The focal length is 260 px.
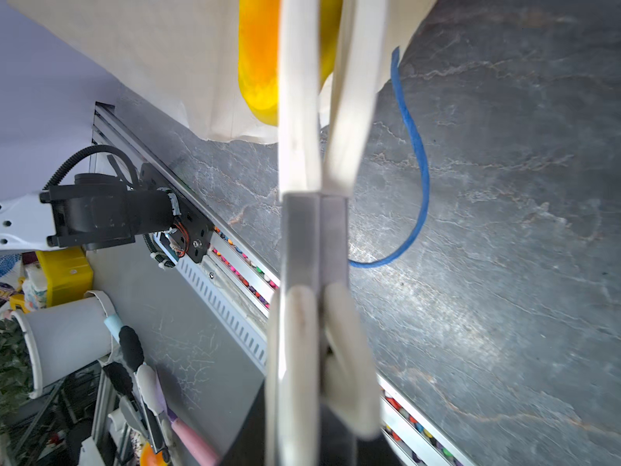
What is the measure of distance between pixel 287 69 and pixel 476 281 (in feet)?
0.737

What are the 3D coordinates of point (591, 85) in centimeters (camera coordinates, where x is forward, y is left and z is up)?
(16.8, -18.3, 9.0)

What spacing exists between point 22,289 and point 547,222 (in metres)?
0.970

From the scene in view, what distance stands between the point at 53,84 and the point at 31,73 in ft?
0.104

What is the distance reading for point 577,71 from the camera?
0.171 meters

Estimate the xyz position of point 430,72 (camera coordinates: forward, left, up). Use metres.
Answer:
(0.215, -0.100, 0.126)

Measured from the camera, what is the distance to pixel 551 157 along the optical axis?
0.602 ft

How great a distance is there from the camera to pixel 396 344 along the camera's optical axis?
10.36 inches

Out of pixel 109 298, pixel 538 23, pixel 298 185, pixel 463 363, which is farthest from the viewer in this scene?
pixel 109 298

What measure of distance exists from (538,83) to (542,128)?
30 mm

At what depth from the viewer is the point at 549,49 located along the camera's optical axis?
0.577 feet

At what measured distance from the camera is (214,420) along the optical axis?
45.2 centimetres

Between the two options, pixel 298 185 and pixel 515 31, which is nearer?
pixel 298 185

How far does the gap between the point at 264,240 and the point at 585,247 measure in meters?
0.294

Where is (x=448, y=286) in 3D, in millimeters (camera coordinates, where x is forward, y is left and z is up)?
(231, -121, -43)

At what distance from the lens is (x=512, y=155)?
0.639ft

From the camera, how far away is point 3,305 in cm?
64.3

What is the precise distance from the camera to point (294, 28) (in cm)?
6.1

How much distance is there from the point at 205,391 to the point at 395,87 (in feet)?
1.657

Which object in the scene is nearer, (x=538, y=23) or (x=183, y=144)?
(x=538, y=23)

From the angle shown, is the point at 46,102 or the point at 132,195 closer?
the point at 132,195

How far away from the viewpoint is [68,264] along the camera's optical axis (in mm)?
620

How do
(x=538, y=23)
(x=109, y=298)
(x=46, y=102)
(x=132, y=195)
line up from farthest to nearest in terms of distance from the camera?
(x=109, y=298) > (x=46, y=102) > (x=132, y=195) > (x=538, y=23)
